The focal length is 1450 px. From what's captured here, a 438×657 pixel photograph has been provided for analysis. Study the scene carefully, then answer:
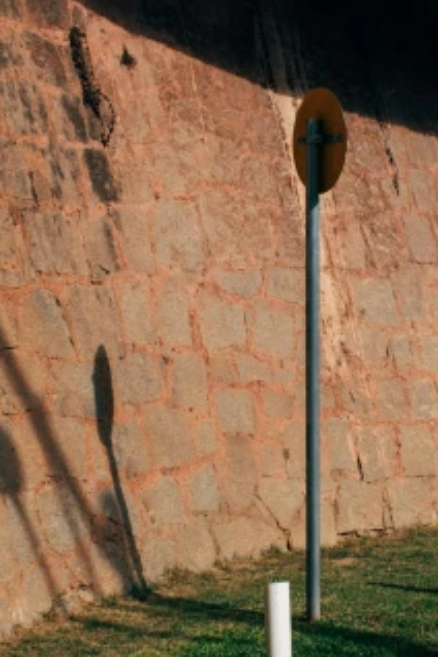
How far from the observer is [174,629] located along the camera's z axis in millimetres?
8417

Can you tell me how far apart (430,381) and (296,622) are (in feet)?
18.3

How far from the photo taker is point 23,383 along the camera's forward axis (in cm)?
891

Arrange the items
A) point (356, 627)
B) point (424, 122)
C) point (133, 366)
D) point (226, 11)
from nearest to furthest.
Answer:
point (356, 627) → point (133, 366) → point (226, 11) → point (424, 122)

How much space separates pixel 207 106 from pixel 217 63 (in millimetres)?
517

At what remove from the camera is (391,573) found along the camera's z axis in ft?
34.1

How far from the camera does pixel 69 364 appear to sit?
9373 millimetres

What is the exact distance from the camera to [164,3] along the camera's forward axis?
1149 centimetres

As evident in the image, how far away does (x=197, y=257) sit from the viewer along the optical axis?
11.0 meters

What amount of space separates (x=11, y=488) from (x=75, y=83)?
10.2 feet

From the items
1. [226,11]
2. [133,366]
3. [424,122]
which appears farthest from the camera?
[424,122]

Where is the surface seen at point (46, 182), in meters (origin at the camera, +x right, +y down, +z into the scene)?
(-1.13, -0.96, 9.62)

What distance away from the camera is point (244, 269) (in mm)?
11520

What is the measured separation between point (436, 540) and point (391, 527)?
0.60m

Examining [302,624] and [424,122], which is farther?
[424,122]

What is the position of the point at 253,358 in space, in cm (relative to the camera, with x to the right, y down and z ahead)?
(27, 24, 1141)

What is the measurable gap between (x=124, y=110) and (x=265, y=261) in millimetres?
1856

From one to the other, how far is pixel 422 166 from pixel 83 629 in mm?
7530

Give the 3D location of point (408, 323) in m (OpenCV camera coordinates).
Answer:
(1.79, -0.05, 13.62)

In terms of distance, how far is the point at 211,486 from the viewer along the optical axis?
10624mm

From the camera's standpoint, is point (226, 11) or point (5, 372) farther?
point (226, 11)

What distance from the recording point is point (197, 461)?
1053 cm

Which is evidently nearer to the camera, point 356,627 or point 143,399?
point 356,627
